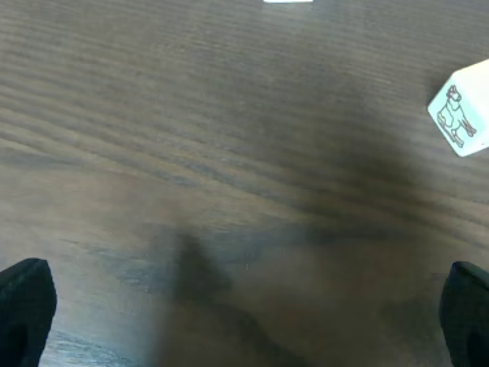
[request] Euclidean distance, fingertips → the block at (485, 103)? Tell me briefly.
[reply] Roughly 13.9 cm.
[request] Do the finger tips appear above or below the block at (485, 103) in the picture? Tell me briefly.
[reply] The finger tips appear below the block at (485, 103) in the picture.
